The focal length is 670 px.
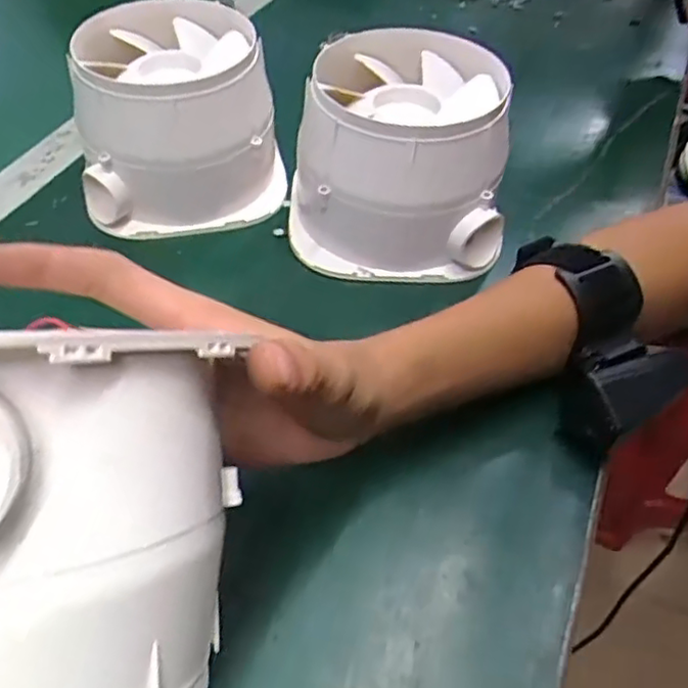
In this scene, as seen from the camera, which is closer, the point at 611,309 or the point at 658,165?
the point at 611,309

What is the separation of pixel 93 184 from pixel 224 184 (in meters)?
0.08

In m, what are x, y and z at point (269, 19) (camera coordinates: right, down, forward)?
(-0.077, -0.333, 0.684)

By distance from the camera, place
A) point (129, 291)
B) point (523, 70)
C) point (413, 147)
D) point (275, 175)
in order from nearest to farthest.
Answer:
point (129, 291) → point (413, 147) → point (275, 175) → point (523, 70)

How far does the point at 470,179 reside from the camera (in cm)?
38.4

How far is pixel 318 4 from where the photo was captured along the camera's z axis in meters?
0.67

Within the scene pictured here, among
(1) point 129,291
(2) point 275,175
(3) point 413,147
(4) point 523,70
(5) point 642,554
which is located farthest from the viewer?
(5) point 642,554

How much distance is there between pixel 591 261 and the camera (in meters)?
0.33

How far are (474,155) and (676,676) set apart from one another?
0.98 meters

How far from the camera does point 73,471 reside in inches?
5.36

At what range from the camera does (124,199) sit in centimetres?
41.9

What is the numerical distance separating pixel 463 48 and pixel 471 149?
0.09 meters

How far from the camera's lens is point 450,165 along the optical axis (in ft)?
1.22

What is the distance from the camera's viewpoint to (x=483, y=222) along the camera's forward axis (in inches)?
15.62

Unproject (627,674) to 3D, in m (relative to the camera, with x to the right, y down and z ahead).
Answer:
(0.429, 0.501, 1.030)

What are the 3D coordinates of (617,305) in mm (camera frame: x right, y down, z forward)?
(130, -19, 323)

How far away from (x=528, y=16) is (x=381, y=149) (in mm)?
387

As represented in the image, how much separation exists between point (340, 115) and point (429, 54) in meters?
0.09

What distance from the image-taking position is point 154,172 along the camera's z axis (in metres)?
0.41

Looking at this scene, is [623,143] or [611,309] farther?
[623,143]

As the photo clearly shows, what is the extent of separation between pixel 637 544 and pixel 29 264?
1.09 metres

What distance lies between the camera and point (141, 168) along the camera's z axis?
0.40 meters

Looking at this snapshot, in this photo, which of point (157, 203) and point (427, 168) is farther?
point (157, 203)
